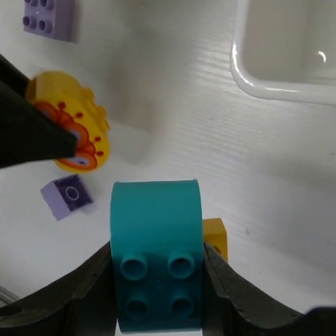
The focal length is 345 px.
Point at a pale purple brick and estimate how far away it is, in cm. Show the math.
Location: (48, 16)
Edges: (24, 16), (76, 20)
Size in pixels = sqrt((76 - 24)^2 + (20 - 16)^2) = 52 px
Real size ≈ 3.9 cm
Depth = focal length * real size / size in pixels = 345 * 3.9 / 52 = 25.9 cm
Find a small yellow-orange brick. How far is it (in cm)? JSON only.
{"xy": [216, 236], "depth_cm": 15.6}
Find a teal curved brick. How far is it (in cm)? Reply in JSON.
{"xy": [156, 225], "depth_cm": 11.6}
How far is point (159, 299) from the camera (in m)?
0.12
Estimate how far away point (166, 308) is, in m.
0.12
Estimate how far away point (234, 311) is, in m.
0.07
